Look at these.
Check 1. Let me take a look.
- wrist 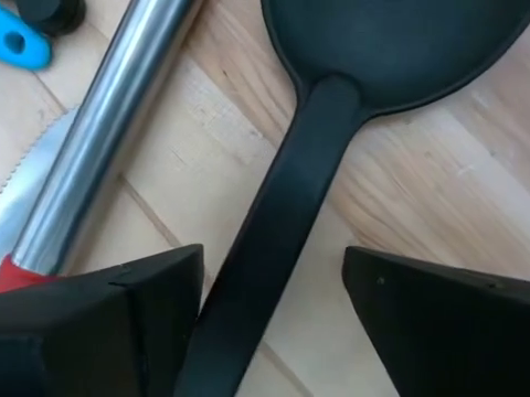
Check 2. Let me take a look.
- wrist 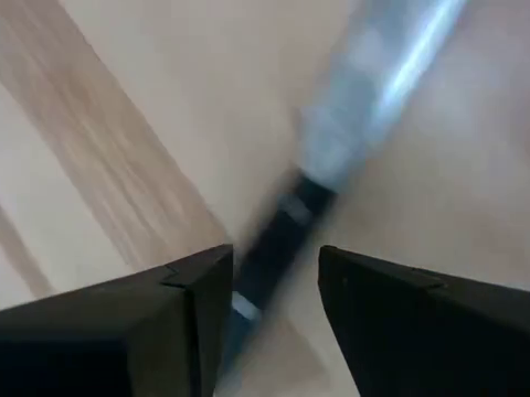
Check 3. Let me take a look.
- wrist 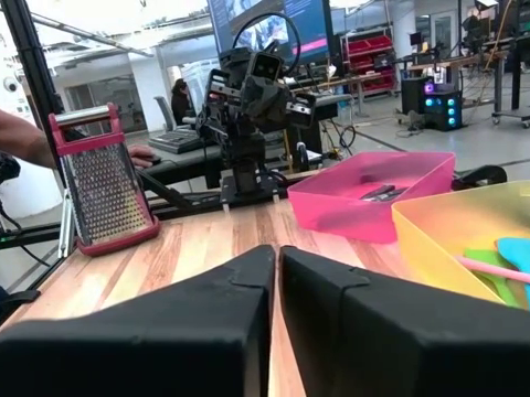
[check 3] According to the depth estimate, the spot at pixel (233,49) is 64.3 cm from the camera.
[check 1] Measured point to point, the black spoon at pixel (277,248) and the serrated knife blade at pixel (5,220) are 8.9 cm apart.
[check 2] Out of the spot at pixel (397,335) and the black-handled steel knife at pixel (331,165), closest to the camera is the spot at pixel (397,335).
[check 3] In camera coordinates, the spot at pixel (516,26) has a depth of 412.4 cm.
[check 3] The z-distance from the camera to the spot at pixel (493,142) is 421.3 cm.
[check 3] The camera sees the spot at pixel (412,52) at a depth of 525.5 cm.
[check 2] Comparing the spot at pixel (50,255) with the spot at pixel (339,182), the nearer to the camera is the spot at pixel (339,182).
